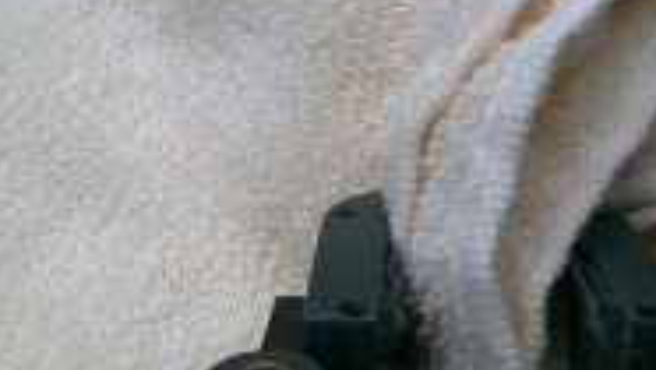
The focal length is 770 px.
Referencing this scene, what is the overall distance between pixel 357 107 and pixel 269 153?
0.063ft

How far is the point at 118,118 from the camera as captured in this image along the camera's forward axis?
139 mm

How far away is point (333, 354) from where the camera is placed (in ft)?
0.238

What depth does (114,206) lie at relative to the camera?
5.10 inches

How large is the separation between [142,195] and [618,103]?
0.262 ft

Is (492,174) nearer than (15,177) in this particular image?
Yes

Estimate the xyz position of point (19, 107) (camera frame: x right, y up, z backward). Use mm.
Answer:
(-55, 14, -145)

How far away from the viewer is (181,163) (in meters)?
0.129

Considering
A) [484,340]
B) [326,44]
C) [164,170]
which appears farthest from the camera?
[164,170]

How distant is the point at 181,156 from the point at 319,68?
3.2 centimetres

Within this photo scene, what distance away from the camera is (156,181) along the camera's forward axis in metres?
0.130

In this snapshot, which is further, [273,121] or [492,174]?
[273,121]

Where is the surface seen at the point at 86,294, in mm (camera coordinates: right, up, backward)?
(-36, -16, -118)

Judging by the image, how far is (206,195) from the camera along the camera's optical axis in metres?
0.124

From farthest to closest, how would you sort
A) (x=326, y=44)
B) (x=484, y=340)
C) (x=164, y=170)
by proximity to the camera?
(x=164, y=170) → (x=326, y=44) → (x=484, y=340)

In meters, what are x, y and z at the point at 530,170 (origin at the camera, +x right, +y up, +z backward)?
(0.021, 0.001, -0.078)

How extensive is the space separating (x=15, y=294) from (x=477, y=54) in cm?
7.8

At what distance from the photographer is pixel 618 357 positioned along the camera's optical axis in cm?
7.0

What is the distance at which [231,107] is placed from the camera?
0.125 m

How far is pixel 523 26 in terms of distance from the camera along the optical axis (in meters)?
0.080

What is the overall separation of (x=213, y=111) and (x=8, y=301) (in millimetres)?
42

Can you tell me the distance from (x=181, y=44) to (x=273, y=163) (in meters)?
0.035
